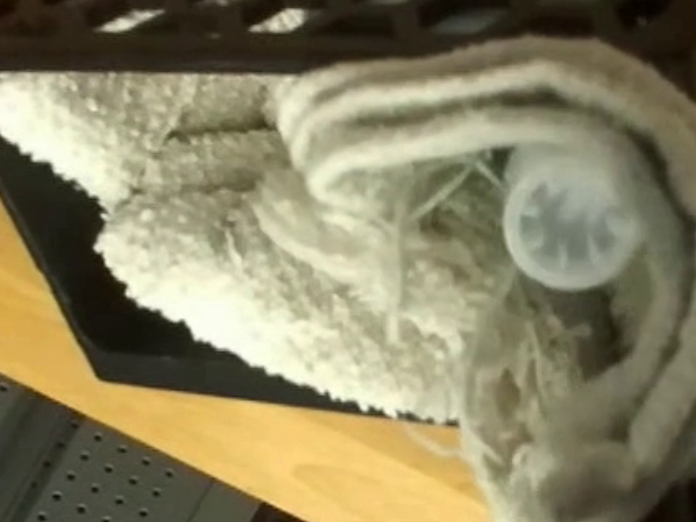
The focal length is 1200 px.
Depth-wise, which is further back, the marker @ column 570, row 225 or pixel column 32, row 293? Answer in a sentence.
Answer:
For the marker @ column 570, row 225 versus pixel column 32, row 293, the deeper object is pixel column 32, row 293.
Judging from the image, how far is the marker @ column 570, row 225 from pixel column 386, row 516? [centimetres] Answer in a sentence.
Answer:
A straight line from the marker @ column 570, row 225 to pixel column 386, row 516 would be 36.5 cm long.
Compared with pixel column 380, row 25, is pixel column 50, row 504 closer to the camera? Write 1 for yes and 0 for no.
Answer:
0
How far away does pixel column 40, row 237 sit from the point where this was shot? [centimetres] Answer in a sentence.
Answer:
From the lens, pixel column 40, row 237 is about 24.5 cm away.
